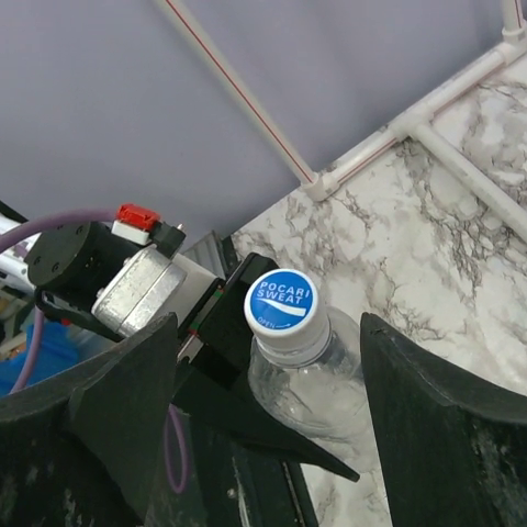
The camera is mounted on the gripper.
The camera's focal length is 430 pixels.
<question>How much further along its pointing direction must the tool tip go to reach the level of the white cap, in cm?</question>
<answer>~1.1 cm</answer>
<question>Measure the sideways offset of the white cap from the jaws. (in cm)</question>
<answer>right 0.6 cm</answer>
